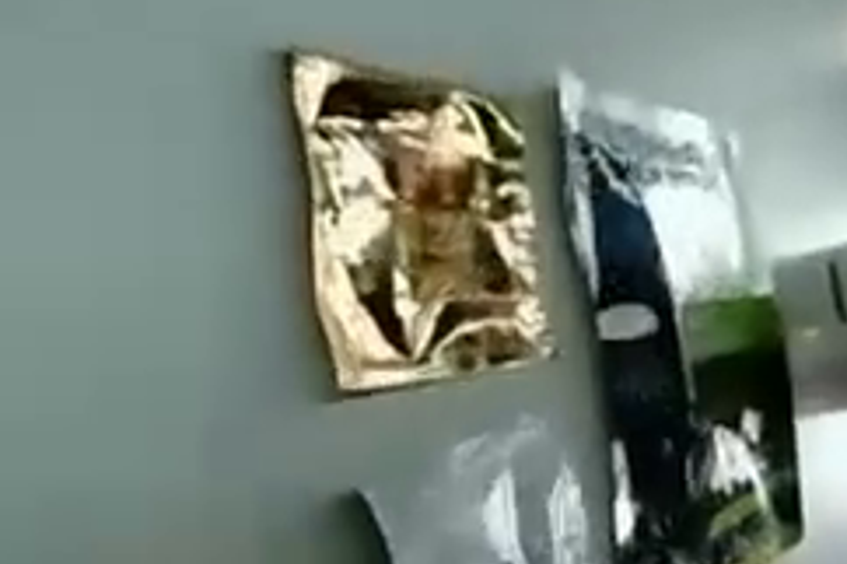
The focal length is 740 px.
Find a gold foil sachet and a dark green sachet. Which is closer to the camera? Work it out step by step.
Gold foil sachet: pixel (407, 215), depth ≈ 14.0 cm
Dark green sachet: pixel (677, 390), depth ≈ 20.0 cm
Comparison: 14.0 < 20.0
Closer: gold foil sachet
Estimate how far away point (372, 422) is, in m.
0.13
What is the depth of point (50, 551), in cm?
8.4
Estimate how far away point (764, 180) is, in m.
0.30
